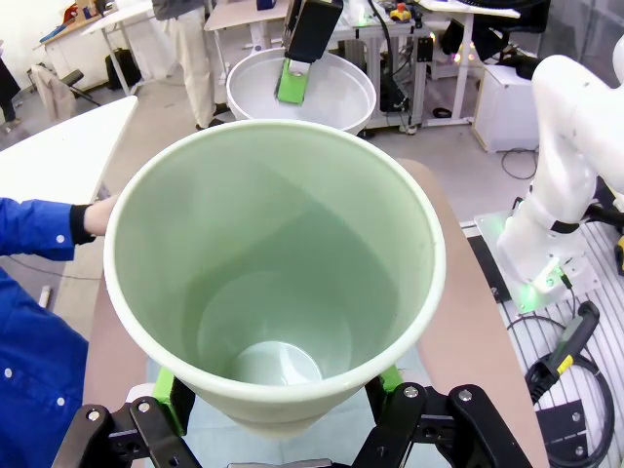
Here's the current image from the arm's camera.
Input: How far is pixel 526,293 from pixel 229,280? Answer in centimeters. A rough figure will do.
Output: It's about 63 centimeters.
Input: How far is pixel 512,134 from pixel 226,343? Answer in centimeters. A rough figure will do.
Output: It's about 214 centimeters.
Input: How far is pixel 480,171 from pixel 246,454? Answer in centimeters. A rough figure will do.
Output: It's about 194 centimeters.
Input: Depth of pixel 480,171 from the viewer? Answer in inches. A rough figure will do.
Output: Looks like 72 inches.
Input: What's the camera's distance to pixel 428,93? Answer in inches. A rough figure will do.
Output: Its depth is about 92 inches.
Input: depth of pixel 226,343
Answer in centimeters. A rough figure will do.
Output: 18 centimeters or so.
